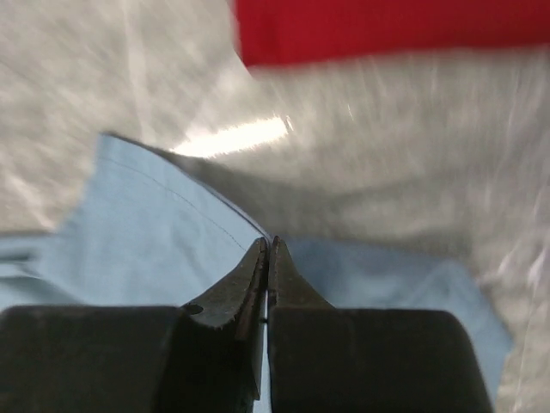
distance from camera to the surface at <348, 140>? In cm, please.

Approximately 19.4 centimeters

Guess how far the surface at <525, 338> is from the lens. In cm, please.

Approximately 19.6 centimeters

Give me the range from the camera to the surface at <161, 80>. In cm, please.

Approximately 21.3 centimeters

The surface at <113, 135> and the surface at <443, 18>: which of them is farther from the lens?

The surface at <113, 135>

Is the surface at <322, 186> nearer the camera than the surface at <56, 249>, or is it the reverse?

The surface at <322, 186>

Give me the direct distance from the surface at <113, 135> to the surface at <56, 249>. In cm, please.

Approximately 10.8 centimeters

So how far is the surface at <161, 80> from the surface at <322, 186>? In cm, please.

Approximately 12.1 centimeters

